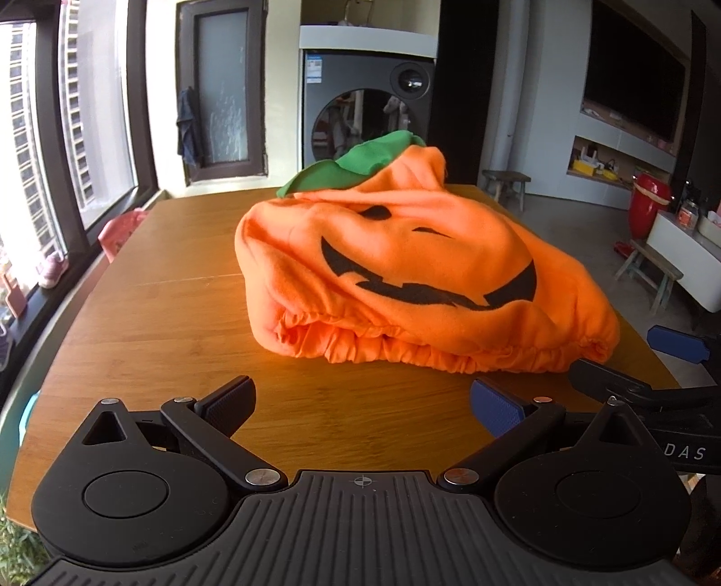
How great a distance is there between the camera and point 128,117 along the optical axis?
3.920 feet

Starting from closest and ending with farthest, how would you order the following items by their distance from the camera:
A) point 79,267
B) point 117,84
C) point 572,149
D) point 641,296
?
point 79,267
point 117,84
point 641,296
point 572,149

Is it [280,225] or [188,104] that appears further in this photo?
[188,104]

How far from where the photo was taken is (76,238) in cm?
87.3

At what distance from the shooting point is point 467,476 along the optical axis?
0.061m

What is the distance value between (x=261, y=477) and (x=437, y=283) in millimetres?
254

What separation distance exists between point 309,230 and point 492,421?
10.40 inches

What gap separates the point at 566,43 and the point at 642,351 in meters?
2.610

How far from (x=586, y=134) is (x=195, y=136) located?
9.283 ft

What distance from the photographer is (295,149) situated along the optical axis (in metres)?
1.558

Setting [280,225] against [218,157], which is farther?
[218,157]

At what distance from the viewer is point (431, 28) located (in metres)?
1.318

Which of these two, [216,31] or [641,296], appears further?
[641,296]

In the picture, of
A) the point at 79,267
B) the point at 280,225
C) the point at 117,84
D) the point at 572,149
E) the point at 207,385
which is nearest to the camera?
the point at 207,385

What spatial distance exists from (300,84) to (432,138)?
712 mm

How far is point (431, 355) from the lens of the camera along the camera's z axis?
0.798ft

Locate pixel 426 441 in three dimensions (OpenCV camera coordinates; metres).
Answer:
(0.042, 0.091, 0.202)

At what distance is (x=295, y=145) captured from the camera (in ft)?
5.077

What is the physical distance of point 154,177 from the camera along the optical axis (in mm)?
1475

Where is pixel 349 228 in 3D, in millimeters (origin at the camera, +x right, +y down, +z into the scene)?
(-10, -69, 333)

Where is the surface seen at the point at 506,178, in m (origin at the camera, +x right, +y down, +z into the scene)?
(0.884, -0.725, 1.831)

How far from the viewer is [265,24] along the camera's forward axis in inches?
45.06

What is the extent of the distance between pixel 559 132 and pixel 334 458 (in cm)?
277.8
